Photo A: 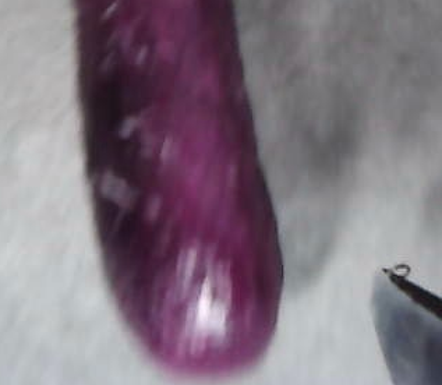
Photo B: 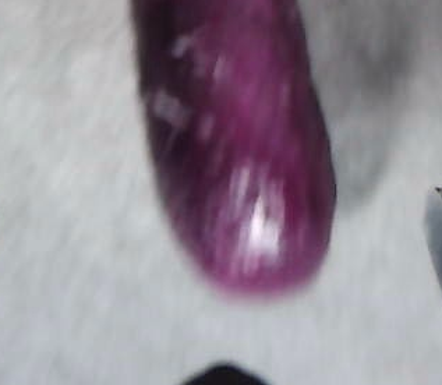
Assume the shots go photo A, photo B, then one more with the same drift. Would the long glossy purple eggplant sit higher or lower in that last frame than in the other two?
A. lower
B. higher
B.
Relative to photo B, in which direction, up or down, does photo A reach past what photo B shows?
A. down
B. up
B.
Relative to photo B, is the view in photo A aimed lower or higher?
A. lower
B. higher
B.
